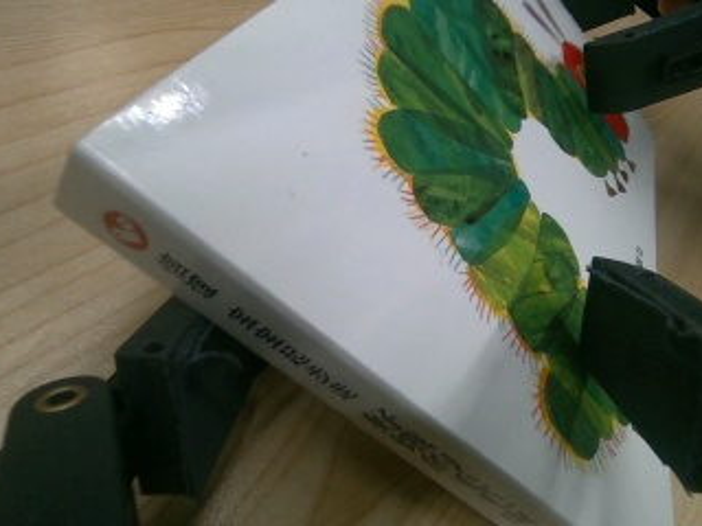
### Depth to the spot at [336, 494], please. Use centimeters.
9.6 cm

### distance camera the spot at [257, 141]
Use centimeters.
6.8 cm

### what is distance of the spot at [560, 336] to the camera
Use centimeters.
9.0 cm

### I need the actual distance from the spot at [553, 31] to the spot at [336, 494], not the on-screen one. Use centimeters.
16.1 cm

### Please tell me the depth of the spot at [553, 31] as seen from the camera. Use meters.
0.162 m

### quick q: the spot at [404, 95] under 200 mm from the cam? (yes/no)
yes

